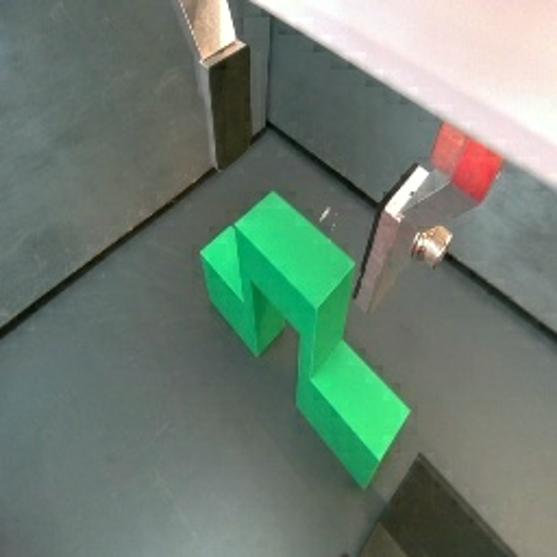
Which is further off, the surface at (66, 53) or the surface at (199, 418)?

surface at (66, 53)

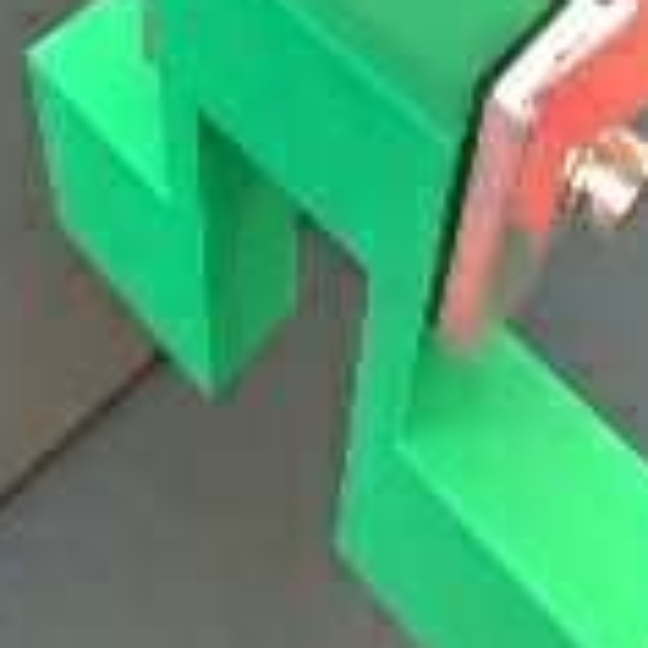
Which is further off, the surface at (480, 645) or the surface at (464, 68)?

surface at (480, 645)

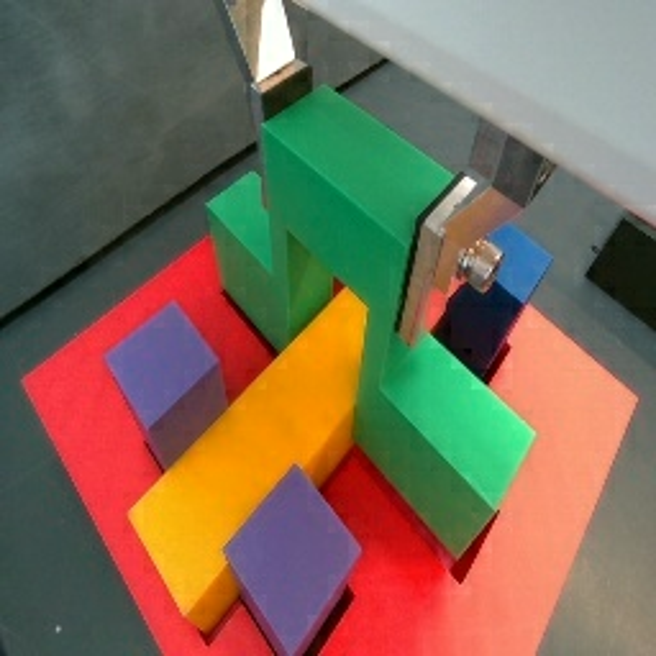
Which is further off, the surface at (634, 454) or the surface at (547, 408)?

surface at (634, 454)

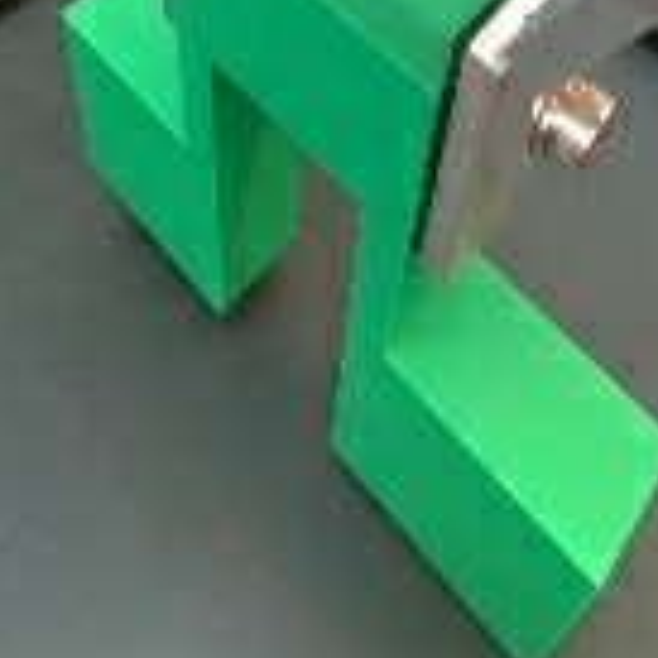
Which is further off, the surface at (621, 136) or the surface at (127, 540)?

surface at (621, 136)

